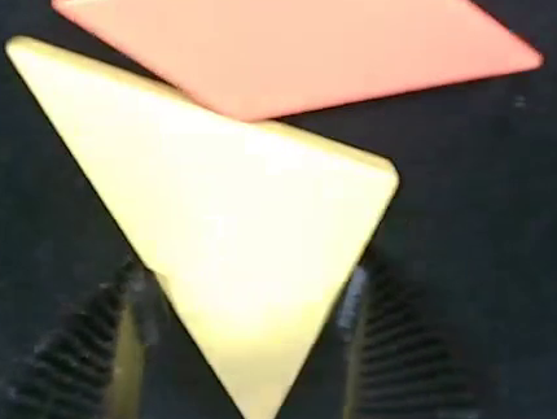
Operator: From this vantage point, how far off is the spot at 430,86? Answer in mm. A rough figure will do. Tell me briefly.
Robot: Approximately 104 millimeters.
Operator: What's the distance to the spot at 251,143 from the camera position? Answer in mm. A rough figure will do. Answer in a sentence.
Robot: Its depth is about 99 millimeters.
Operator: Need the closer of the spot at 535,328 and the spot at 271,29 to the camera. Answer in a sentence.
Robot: The spot at 271,29 is in front.
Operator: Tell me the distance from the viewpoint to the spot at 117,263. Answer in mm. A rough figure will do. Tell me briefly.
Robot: Roughly 117 millimeters from the viewpoint.
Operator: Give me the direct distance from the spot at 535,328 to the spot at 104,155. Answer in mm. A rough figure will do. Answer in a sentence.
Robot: I get 98 millimeters.
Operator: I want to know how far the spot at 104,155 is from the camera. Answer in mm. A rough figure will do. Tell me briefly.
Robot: Around 100 millimeters.
